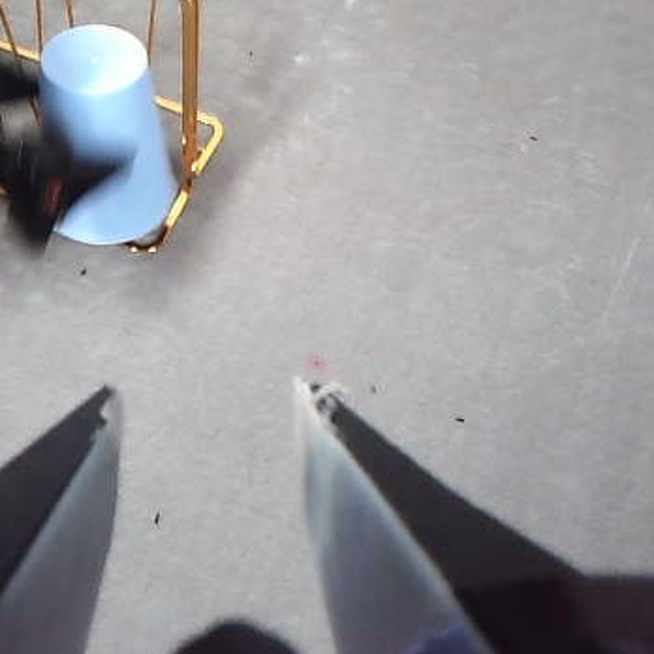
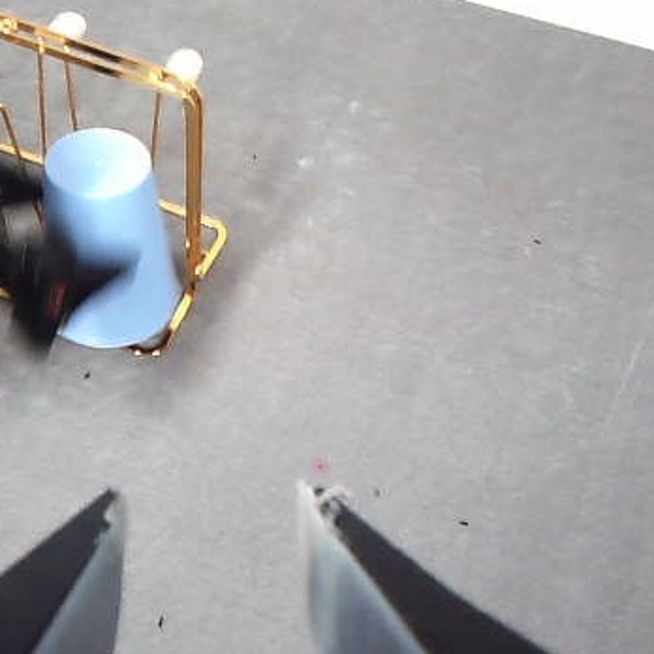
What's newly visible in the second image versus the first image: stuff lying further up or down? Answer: up
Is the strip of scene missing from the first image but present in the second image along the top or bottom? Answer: top
